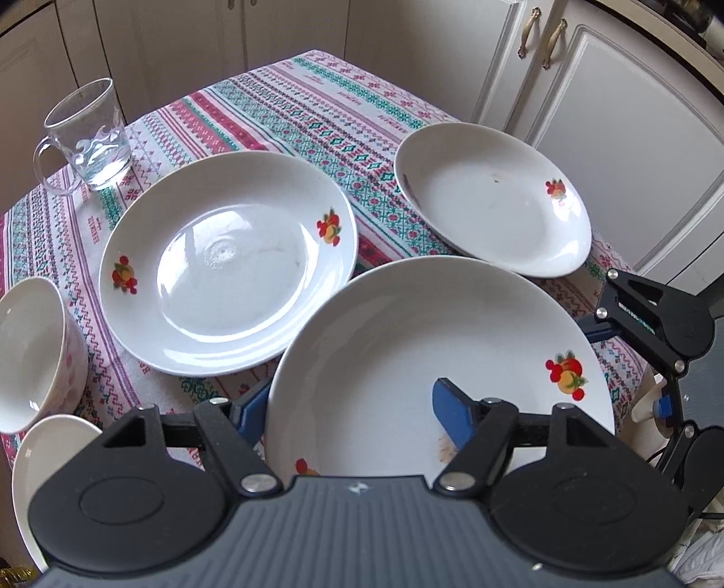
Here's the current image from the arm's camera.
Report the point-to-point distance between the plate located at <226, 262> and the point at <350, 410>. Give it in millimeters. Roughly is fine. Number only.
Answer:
146
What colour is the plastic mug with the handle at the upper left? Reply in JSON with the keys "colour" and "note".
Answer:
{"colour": "clear", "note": "The mug is see-through and looks like glass rather than plastic."}
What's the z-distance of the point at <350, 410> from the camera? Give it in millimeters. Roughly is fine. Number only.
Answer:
152
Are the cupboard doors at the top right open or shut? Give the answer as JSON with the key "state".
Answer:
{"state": "shut"}
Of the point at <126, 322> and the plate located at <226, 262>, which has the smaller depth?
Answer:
point at <126, 322>
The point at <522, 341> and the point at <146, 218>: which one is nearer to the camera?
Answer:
point at <522, 341>
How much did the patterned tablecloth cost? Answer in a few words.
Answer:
Can't tell from the photo.
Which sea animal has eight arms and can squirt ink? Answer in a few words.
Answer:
An octopus.
